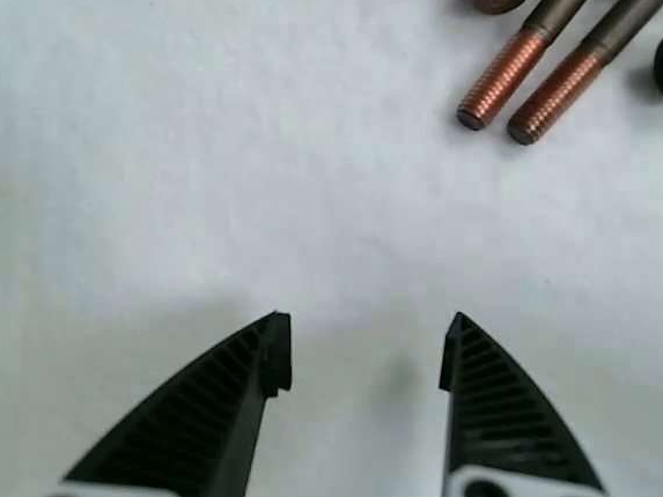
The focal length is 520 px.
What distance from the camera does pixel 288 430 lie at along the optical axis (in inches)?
5.45

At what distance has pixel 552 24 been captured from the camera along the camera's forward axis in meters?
0.14

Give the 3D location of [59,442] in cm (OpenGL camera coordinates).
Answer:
(-7.5, -5.4, -14.2)

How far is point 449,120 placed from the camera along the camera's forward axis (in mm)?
149

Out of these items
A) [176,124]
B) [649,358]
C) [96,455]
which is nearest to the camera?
[96,455]

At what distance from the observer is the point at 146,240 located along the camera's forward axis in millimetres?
150

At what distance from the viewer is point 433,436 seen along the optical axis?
13.6 centimetres

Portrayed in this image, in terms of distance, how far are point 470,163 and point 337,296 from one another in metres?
0.05

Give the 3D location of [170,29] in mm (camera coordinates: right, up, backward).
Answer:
(-49, 67, -160)

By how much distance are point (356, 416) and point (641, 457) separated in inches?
2.80

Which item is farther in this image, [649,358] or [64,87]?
[64,87]

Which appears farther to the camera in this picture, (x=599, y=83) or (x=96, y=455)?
(x=599, y=83)

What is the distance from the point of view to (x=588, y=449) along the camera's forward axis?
133 millimetres

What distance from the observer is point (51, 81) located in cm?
16.0

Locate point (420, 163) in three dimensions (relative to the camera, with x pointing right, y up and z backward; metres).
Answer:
(0.025, 0.024, -0.147)

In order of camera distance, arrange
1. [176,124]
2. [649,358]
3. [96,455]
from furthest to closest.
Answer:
[176,124], [649,358], [96,455]

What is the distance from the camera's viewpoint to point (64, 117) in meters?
0.16

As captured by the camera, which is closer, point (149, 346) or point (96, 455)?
point (96, 455)

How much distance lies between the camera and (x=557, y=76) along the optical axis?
0.463ft

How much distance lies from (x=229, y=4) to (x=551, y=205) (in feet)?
0.36

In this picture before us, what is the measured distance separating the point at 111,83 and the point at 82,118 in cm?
1.4

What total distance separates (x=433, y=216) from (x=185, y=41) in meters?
0.09
